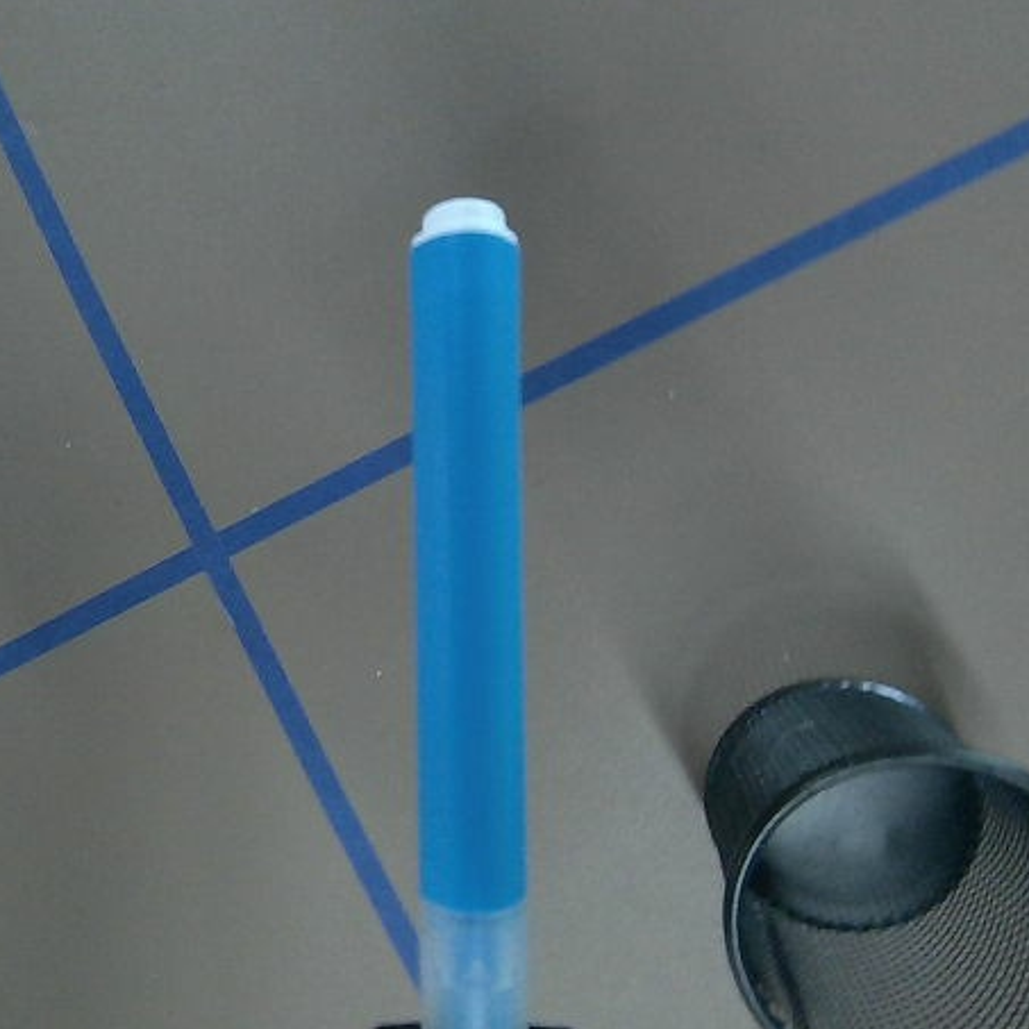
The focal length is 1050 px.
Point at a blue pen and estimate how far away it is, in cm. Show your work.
Location: (464, 248)
Opposite edges: (418, 632), (520, 631)
Size in pixels = sqrt((520 - 418)^2 + (632 - 631)^2) = 102 px
Physical size: about 1.3 cm
Distance = focal length * physical size / size in pixels = 1050 * 1.3 / 102 = 13.4 cm
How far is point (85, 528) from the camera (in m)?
0.392
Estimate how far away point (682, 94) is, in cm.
34.1
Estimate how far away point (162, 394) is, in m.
0.384
